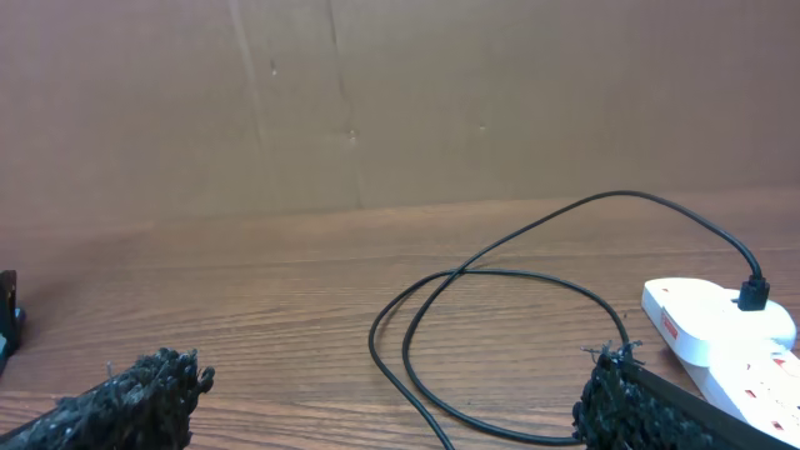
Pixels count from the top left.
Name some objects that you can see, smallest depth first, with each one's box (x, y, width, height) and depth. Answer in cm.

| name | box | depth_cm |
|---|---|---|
| white power strip | [642, 278, 158, 171] | 26.5 |
| black power cable | [369, 190, 400, 259] | 26.5 |
| black plastic object | [738, 275, 32, 36] | 26.7 |

